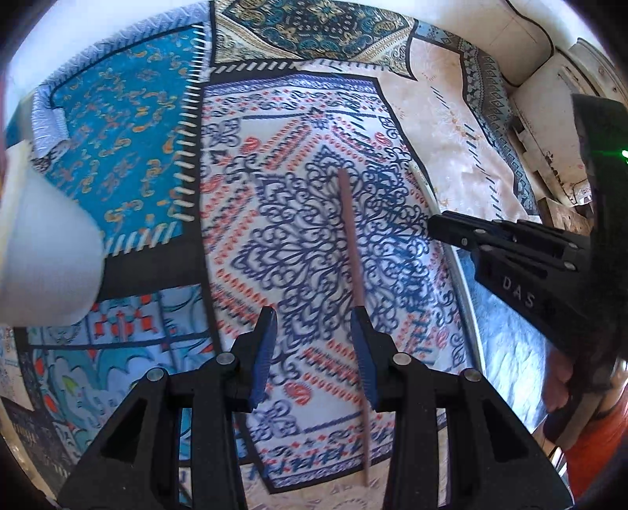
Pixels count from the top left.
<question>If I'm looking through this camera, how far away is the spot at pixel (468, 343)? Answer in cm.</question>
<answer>Around 15.5cm.</answer>
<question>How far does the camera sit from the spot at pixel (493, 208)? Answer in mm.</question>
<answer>196mm, roughly.</answer>
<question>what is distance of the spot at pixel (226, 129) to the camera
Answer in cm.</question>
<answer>15.2cm from the camera.</answer>
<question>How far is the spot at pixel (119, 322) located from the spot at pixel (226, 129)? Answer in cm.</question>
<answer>Roughly 15.1cm in a straight line.</answer>
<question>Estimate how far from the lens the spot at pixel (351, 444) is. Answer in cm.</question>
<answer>It's 12.0cm away.</answer>
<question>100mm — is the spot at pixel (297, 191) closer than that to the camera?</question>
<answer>nope</answer>
